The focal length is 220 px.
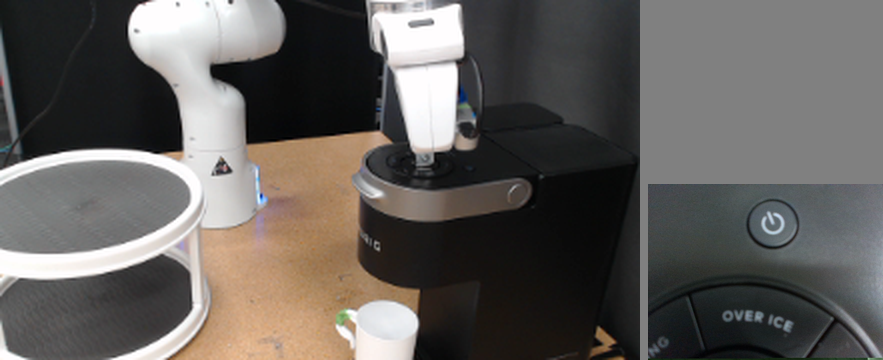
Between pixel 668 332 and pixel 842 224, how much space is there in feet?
0.154

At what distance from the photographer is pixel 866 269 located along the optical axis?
0.053 metres

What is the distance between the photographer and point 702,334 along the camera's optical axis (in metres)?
0.049

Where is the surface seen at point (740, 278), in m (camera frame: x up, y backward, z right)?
(-0.002, -0.052, -0.007)

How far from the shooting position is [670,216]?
0.055m

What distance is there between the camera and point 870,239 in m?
0.055

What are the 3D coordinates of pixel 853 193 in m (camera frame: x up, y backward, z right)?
(0.020, -0.057, 0.021)

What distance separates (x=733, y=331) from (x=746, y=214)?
28mm

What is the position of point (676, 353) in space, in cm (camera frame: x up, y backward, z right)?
(-1.7, -4.8, -2.0)

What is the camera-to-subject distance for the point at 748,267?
5.3cm

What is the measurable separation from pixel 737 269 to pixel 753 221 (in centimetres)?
1.2

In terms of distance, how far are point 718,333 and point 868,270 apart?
37mm

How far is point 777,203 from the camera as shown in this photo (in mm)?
56

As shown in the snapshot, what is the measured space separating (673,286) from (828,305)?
1.41 inches

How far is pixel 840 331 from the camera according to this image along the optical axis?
0.049 meters

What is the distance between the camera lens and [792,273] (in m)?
0.053

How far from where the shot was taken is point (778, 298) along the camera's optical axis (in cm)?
5.1

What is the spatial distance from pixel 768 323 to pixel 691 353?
0.058 ft
